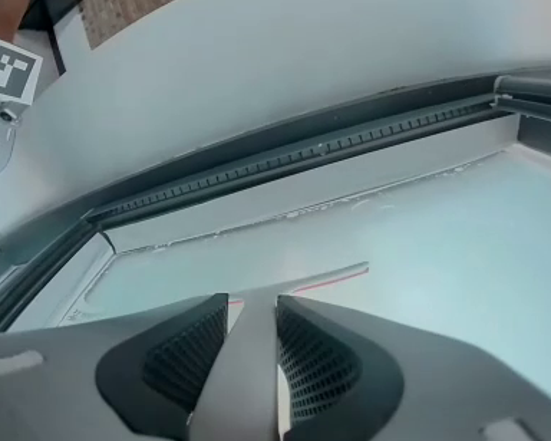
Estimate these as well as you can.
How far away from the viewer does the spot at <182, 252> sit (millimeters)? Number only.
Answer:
303
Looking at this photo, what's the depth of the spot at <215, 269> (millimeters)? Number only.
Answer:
256
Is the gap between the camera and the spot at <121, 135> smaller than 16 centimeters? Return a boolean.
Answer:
False
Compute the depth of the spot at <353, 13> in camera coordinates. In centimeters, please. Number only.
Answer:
23.3
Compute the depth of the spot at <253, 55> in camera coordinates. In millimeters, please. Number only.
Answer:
270
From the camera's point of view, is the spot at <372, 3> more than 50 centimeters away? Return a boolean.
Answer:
False
